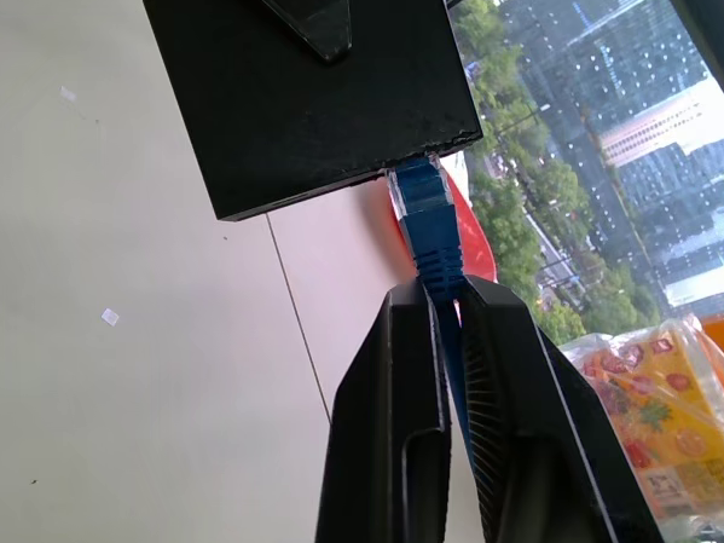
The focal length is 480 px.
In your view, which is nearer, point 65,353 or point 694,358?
point 65,353

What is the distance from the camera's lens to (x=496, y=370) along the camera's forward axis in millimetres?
66

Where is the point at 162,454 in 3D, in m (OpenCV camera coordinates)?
(-0.074, 0.067, 0.175)

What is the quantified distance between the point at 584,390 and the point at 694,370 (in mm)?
306

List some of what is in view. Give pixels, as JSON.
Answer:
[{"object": "blue Ethernet cable", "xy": [438, 248]}]

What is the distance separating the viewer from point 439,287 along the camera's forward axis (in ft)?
0.310

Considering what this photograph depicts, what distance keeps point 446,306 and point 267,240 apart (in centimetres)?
21.2

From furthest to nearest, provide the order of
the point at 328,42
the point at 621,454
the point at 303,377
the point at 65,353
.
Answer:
1. the point at 303,377
2. the point at 65,353
3. the point at 328,42
4. the point at 621,454

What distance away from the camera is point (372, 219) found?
1.442ft

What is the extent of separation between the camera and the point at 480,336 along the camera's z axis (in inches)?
2.91

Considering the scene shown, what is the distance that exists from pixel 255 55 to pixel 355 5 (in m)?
0.023

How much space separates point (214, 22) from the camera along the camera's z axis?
101mm

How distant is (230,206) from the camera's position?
4.05 inches

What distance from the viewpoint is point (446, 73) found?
10.1 cm

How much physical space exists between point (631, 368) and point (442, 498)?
0.317 m

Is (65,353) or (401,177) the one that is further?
(65,353)

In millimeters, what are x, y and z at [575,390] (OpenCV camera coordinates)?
(31, 17, 70)

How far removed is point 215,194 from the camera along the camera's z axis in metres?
0.103
